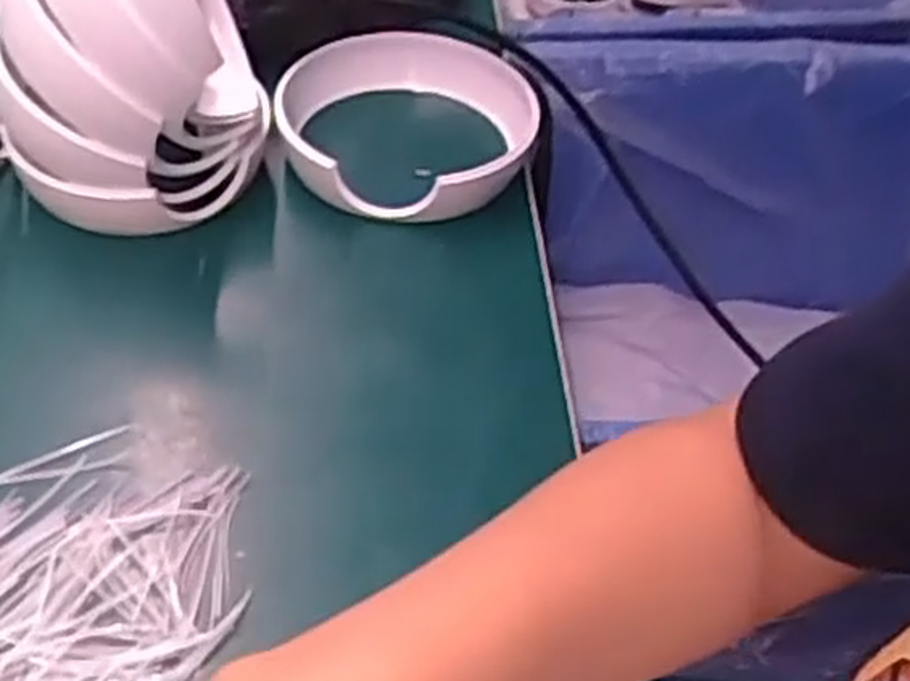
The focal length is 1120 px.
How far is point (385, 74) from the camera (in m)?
0.499
